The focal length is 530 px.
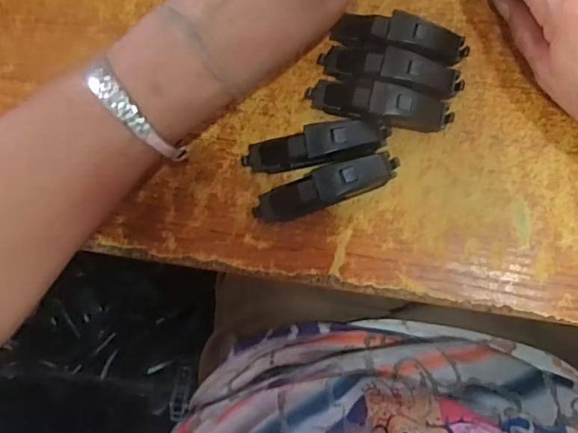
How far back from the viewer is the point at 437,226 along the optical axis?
0.958 feet

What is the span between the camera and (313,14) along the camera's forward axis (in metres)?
0.257

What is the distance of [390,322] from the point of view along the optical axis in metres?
0.429

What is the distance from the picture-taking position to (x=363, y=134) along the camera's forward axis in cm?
28.8

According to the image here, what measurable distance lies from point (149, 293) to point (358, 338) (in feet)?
1.201

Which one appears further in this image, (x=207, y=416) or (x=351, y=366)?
(x=207, y=416)

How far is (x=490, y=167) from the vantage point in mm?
289

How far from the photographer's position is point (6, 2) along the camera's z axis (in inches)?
13.44

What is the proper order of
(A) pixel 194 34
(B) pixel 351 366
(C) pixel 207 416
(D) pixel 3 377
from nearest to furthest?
(A) pixel 194 34 → (B) pixel 351 366 → (C) pixel 207 416 → (D) pixel 3 377

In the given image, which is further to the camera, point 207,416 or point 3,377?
point 3,377

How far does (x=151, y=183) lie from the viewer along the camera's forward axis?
31.6 cm

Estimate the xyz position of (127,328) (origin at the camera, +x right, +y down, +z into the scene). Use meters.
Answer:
(-0.189, 0.131, 0.709)

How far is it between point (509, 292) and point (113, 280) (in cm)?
55.0

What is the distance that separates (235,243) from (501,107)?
171 millimetres

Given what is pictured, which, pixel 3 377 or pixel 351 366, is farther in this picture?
pixel 3 377

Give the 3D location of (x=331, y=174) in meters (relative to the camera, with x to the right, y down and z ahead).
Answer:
(0.024, -0.023, 0.280)

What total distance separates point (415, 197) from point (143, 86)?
0.152 m

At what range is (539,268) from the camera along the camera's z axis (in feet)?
0.921

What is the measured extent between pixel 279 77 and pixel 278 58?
0.160ft

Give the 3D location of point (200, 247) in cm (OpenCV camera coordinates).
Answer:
(-4.6, 1.6, 31.0)

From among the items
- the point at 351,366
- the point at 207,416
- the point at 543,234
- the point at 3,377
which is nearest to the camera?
the point at 543,234

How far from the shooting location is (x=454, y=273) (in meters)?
0.288

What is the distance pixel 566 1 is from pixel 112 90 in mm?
209
